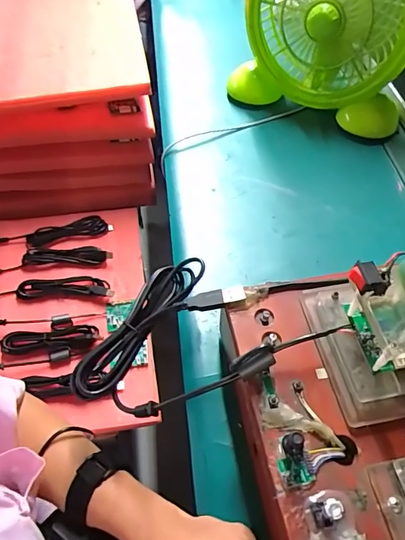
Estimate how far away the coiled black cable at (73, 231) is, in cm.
81.9
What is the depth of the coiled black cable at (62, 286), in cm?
74.6
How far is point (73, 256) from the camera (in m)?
0.78
